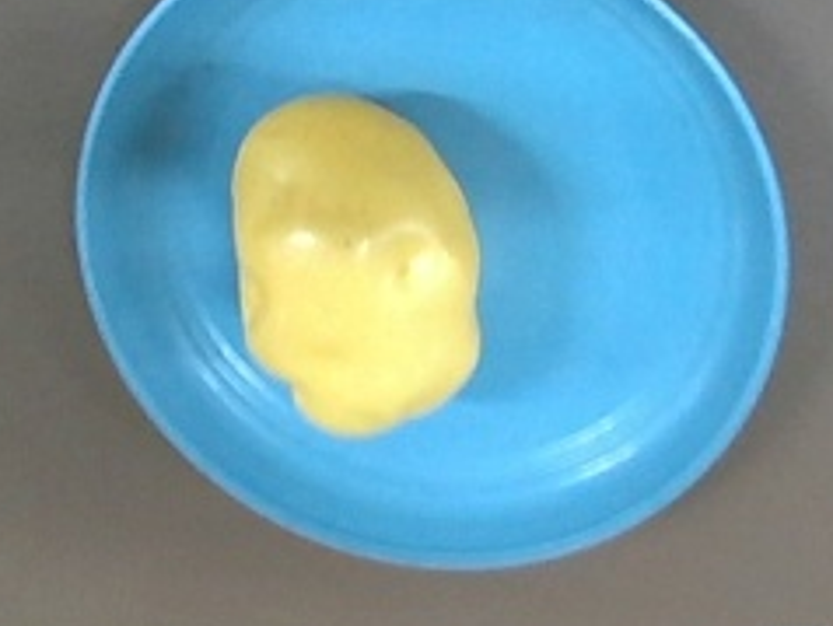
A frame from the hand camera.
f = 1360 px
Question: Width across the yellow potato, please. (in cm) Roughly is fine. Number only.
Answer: 6

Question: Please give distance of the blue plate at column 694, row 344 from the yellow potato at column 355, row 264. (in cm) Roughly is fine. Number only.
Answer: 10

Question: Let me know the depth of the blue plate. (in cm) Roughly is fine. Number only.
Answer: 37

